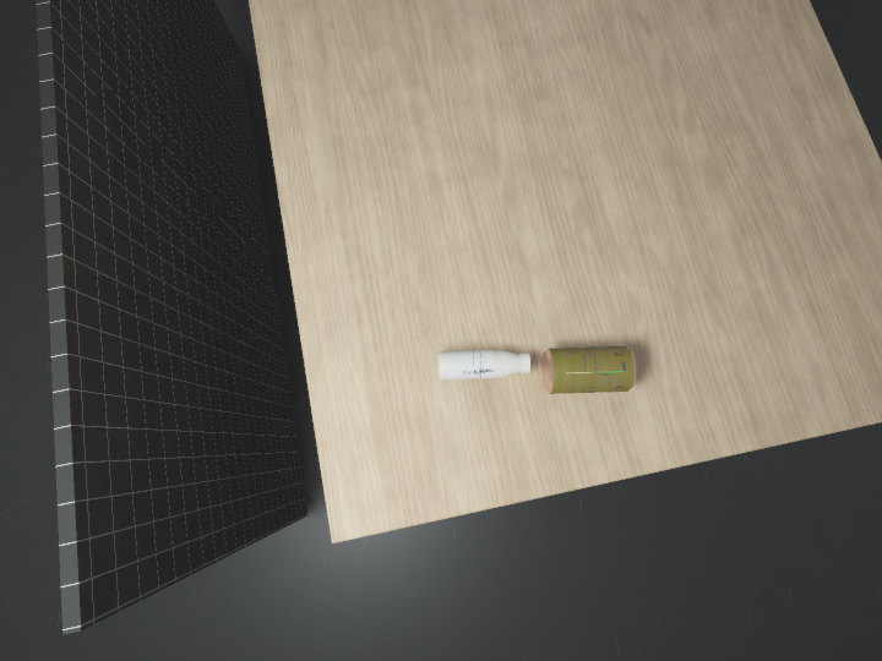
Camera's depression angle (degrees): 77
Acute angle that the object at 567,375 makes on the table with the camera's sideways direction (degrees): 2
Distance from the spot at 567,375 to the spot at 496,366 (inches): 4
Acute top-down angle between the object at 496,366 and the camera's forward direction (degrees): 88
